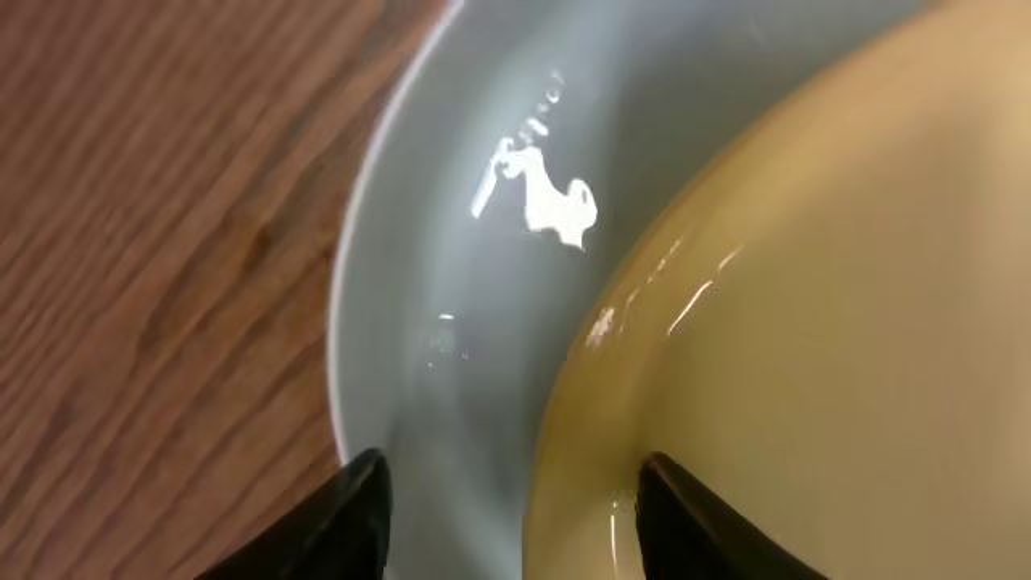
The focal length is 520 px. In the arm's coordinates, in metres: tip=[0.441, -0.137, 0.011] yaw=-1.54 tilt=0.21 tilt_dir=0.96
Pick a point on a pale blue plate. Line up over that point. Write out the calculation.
Pale blue plate: at (467, 323)
Spot straight below the gripper: (524, 426)
Error right in the picture ≈ -0.012 m
Error up in the picture ≈ 0.022 m
Picture right, in the arm's axes = (cos(yaw), sin(yaw)) = (cos(-1.54), sin(-1.54)) = (0.031, -1.000)
Picture up, in the arm's axes = (-sin(yaw), cos(yaw)) = (1.000, 0.031)
Move = error right × picture right + error up × picture up = -0.012 × (0.031, -1.000) + 0.022 × (1.000, 0.031) = (0.022, 0.013) m
Goal = tip + move = (0.441, -0.137) + (0.022, 0.013) = (0.463, -0.124) m
Length of the move = √(0.022² + 0.013²) = 0.026 m
Lined up before moving (within 0.02 m)? 0.026 ≥ 0.02, so no
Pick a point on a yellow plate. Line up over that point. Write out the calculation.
Yellow plate: at (838, 355)
Spot straight below the gripper: (524, 426)
Error right in the picture ≈ 0.057 m
Error up in the picture ≈ 0.023 m
Picture right, in the arm's axes = (cos(yaw), sin(yaw)) = (cos(-1.54), sin(-1.54)) = (0.031, -1.000)
Picture up, in the arm's axes = (-sin(yaw), cos(yaw)) = (1.000, 0.031)
Move = error right × picture right + error up × picture up = 0.057 × (0.031, -1.000) + 0.023 × (1.000, 0.031) = (0.025, -0.056) m
Goal = tip + move = (0.441, -0.137) + (0.025, -0.056) = (0.466, -0.193) m
Length of the move = √(0.025² + (-0.056)²) = 0.061 m
Lined up before moving (within 0.02 m)? 0.061 ≥ 0.02, so no
